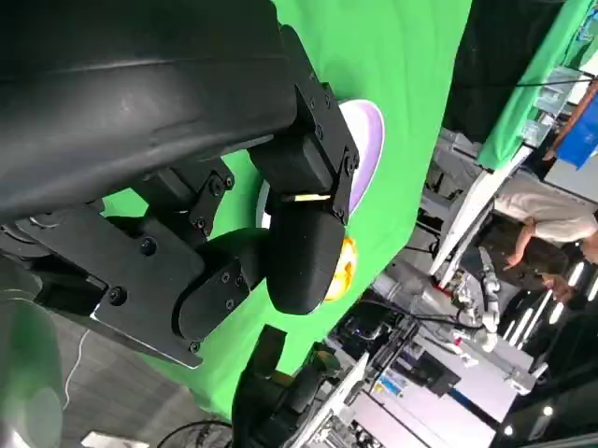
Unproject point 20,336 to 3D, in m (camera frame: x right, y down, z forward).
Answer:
(-0.276, 0.109, 0.354)

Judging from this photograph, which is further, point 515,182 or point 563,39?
point 515,182

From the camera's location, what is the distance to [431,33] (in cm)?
46.6

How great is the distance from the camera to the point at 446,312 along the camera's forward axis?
272.2cm

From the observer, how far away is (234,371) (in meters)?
0.514

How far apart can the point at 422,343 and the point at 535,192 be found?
1490 mm

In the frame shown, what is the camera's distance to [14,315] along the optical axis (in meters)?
0.366

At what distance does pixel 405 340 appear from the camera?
313.8 centimetres

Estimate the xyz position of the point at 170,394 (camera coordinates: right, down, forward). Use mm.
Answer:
(-668, 849, 1827)

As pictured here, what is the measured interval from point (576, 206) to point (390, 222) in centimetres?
247.0

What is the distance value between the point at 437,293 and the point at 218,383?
102.00 inches

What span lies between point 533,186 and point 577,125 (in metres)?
2.062

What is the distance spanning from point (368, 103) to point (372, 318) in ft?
8.897

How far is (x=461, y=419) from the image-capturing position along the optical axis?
9.401 feet

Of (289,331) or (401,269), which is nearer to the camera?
(289,331)

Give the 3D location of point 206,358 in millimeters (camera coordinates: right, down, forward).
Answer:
(-114, 155, 425)

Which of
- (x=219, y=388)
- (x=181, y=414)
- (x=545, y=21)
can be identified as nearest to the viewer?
(x=219, y=388)

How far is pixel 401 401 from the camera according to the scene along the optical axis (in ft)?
9.841

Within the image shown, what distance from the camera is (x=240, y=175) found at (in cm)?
30.6

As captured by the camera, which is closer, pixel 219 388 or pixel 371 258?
pixel 219 388

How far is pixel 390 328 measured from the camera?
310.6 centimetres

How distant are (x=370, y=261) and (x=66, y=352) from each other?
1046 millimetres

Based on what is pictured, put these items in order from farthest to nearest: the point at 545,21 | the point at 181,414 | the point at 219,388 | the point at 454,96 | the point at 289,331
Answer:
the point at 181,414
the point at 454,96
the point at 545,21
the point at 289,331
the point at 219,388
